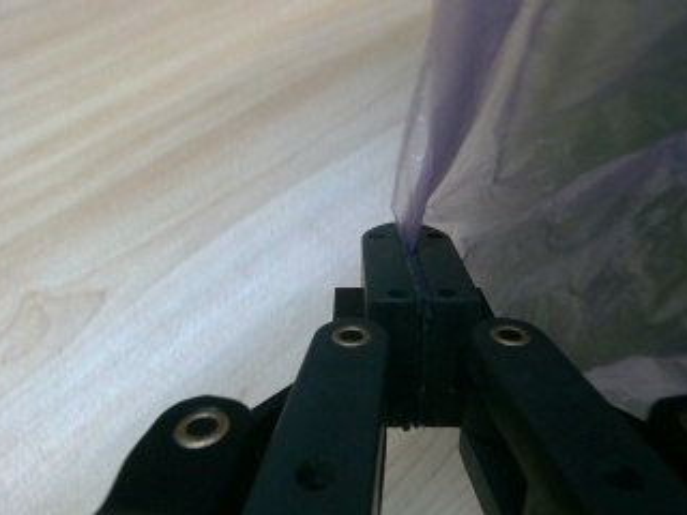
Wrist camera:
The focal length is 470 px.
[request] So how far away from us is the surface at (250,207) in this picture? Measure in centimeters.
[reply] 19.2 centimeters.
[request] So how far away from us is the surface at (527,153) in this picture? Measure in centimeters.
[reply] 20.2 centimeters.
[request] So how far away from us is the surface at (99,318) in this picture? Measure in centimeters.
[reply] 17.0 centimeters.
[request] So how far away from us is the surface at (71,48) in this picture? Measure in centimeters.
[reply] 22.6 centimeters.
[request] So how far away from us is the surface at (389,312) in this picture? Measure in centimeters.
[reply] 8.6 centimeters.
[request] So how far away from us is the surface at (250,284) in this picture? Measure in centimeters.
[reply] 17.7 centimeters.
